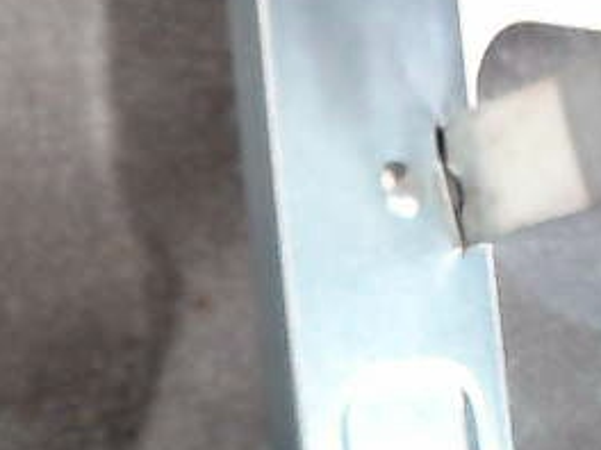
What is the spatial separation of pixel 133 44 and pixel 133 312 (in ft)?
0.12

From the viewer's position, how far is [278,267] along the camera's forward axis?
10.5cm

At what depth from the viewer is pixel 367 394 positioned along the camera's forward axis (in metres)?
0.11

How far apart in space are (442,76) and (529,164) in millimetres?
16

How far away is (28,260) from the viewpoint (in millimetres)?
131

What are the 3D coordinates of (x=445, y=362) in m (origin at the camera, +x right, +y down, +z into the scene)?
(0.016, 0.015, 0.114)

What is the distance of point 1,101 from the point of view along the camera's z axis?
13.3cm

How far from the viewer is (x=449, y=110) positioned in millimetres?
120

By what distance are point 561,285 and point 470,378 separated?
0.08 metres

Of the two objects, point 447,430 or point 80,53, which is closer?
point 447,430

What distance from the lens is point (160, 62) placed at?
0.487 feet

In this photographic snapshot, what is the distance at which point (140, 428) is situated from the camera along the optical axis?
0.14 metres

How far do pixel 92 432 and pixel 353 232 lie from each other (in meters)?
0.05

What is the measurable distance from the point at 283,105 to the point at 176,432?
0.178ft

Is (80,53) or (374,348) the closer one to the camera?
(374,348)

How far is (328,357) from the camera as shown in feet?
0.35

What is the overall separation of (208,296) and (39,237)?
0.03 metres

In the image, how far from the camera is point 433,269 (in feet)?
0.38

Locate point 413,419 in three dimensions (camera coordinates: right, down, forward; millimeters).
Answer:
(12, 21, 111)

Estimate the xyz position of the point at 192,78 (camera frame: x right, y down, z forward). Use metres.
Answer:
(-0.016, -0.021, 0.151)
